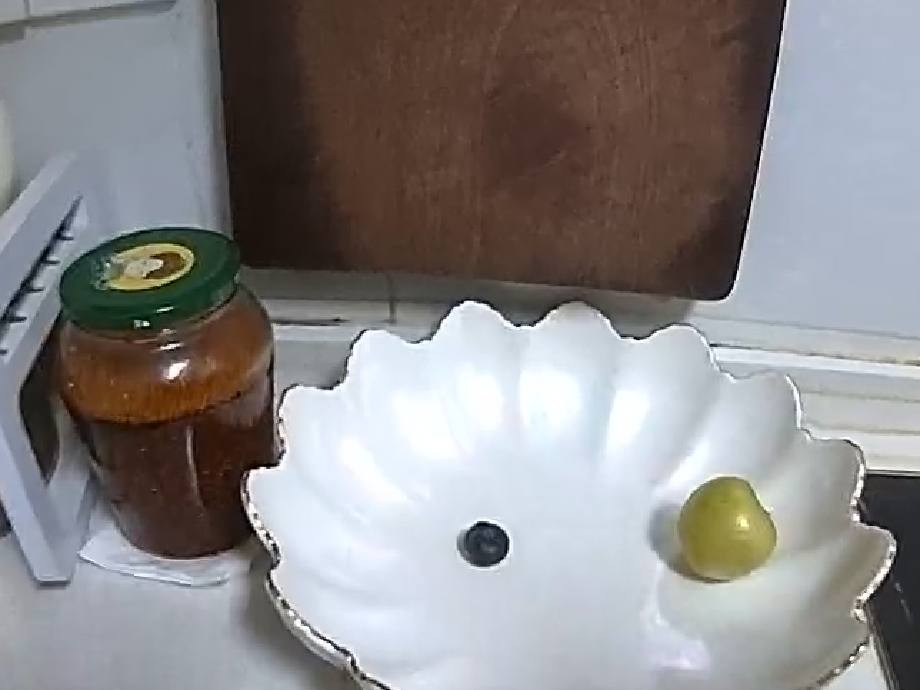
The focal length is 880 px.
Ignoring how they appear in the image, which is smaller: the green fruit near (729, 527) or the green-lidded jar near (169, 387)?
the green fruit
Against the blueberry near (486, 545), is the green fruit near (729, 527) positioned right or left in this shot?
right
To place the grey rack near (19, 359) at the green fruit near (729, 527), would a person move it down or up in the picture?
down
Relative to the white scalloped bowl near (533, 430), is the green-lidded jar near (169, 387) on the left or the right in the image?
left
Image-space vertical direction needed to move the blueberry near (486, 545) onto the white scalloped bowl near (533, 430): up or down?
up
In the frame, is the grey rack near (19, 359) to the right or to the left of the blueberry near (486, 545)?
left
